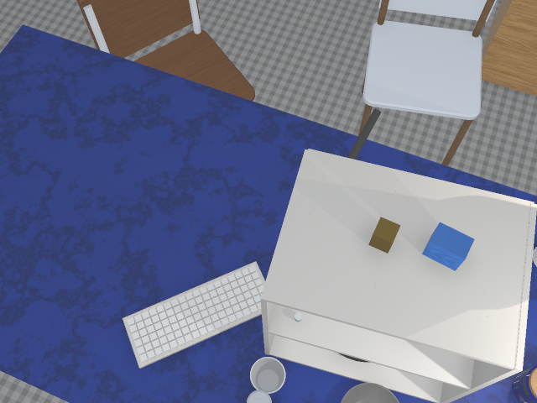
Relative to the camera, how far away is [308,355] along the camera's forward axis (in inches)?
53.27

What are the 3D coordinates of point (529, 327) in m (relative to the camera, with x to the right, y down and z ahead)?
(0.635, 0.306, 1.388)

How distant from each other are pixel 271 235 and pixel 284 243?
1.680ft

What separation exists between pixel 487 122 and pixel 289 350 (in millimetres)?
1766

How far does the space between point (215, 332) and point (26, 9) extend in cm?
237.2

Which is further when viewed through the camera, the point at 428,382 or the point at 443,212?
the point at 428,382

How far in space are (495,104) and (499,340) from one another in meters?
2.027

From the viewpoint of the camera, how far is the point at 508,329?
920 millimetres

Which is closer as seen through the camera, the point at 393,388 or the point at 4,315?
the point at 393,388

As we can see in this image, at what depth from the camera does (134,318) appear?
1.393 metres

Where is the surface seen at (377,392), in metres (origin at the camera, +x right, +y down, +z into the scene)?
(0.251, 0.438, 1.307)

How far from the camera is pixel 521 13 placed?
2344 mm

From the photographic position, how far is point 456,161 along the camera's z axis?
2556 millimetres

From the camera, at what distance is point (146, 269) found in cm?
146.3

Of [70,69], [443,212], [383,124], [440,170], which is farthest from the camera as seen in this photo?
[383,124]

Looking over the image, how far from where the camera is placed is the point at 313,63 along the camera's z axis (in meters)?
2.808

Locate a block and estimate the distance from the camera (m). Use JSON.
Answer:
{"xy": [448, 246], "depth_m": 0.922}

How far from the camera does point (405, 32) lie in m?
2.292

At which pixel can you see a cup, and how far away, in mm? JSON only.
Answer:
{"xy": [268, 374], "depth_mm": 1341}
